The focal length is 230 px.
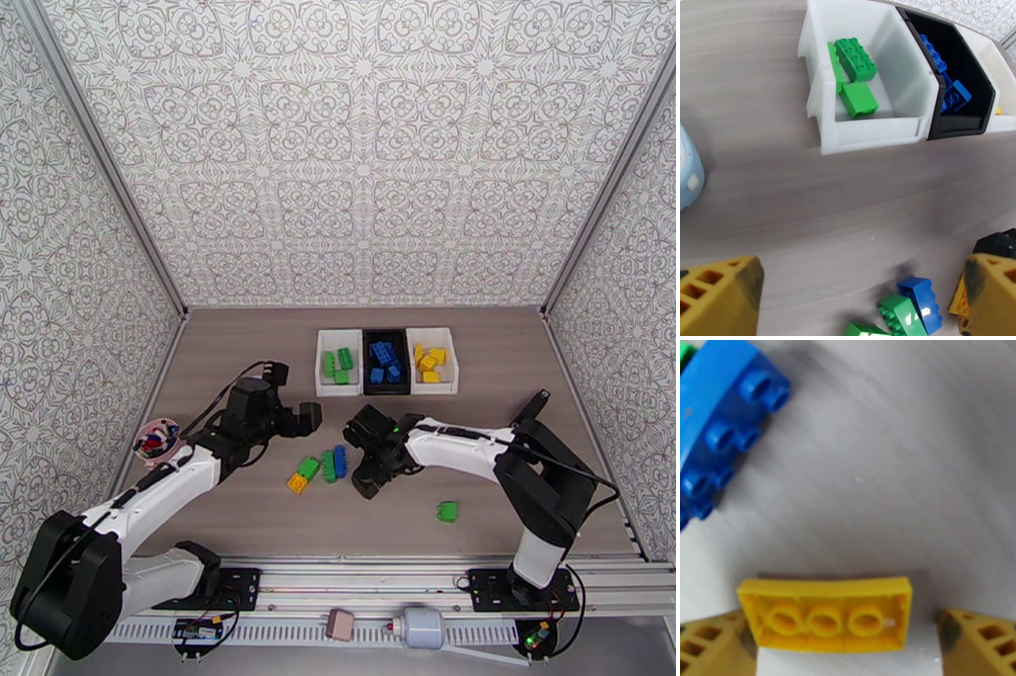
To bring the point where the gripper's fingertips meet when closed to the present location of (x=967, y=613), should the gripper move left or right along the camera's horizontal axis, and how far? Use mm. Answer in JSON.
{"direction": "right", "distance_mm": 46}

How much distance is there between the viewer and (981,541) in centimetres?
8.1

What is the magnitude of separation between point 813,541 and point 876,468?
0.034 metres

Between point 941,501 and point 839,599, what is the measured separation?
5.1cm

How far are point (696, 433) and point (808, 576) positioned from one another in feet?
0.214

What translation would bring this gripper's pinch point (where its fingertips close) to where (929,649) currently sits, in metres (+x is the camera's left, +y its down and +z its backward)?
(-0.038, 0.023, -0.006)

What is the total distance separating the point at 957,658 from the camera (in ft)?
0.220

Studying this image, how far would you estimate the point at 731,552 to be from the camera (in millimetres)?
86

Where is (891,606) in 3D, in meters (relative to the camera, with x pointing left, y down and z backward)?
(-0.016, 0.037, -0.081)

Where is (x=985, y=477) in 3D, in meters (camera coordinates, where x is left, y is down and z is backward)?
(-0.052, -0.012, -0.075)

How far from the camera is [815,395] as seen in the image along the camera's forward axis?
71mm

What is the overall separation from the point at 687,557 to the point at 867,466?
0.093 metres

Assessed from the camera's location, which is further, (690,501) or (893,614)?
(893,614)

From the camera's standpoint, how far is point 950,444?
2.89 inches

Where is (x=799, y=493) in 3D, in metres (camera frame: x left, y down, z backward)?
(0.017, -0.005, -0.079)

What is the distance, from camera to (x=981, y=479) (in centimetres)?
7.6

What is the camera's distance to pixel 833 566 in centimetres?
8.5

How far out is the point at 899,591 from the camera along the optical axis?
7.4 cm

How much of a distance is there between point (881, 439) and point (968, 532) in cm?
4.8

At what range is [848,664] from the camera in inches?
3.90

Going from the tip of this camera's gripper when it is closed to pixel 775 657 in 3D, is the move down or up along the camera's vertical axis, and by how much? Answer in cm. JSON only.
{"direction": "down", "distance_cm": 3.2}

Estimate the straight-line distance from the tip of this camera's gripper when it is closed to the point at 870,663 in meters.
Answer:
0.033

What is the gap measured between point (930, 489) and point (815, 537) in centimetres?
4.4
